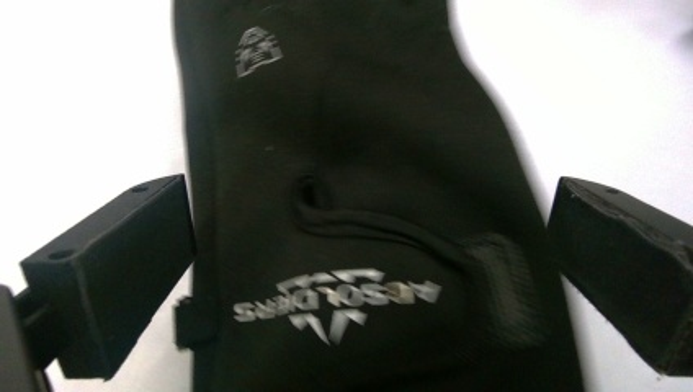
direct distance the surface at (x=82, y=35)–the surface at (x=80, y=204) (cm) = 8
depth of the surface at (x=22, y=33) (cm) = 15
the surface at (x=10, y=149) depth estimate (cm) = 13
